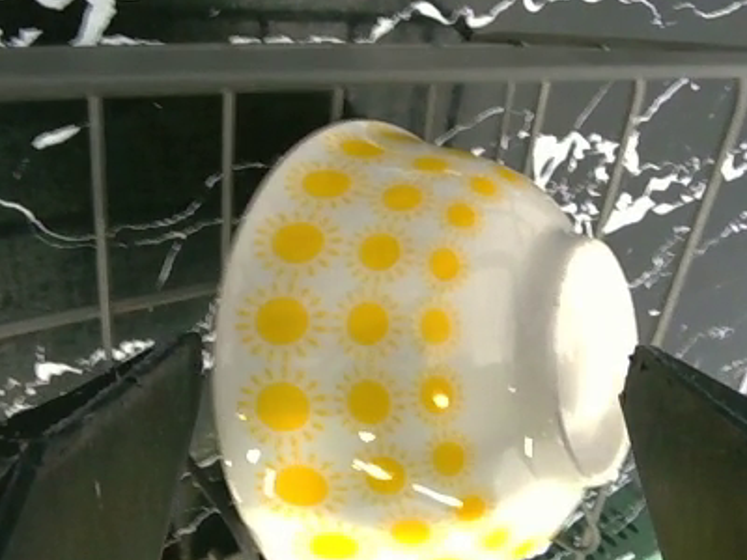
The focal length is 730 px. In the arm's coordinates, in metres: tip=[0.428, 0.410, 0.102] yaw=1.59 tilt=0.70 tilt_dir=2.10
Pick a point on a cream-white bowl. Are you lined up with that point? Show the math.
Cream-white bowl: pixel (426, 342)
Going straight down, the gripper lands at: (401, 328)
Offset right in the picture ≈ -0.003 m
Offset up in the picture ≈ 0.006 m
Picture right, in the arm's axes = (cos(yaw), sin(yaw)) = (cos(1.59), sin(1.59)) = (-0.019, 1.000)
Picture up, in the arm's axes = (-sin(yaw), cos(yaw)) = (-1.000, -0.019)
Move = offset right × picture right + offset up × picture up = -0.003 × (-0.019, 1.000) + 0.006 × (-1.000, -0.019) = (-0.006, -0.003) m
Goal = tip + move = (0.428, 0.410) + (-0.006, -0.003) = (0.422, 0.407) m
Length of the move = √((-0.006)² + (-0.003)²) = 0.007 m
Lined up (within 0.02 m)? 0.007 < 0.02, so yes
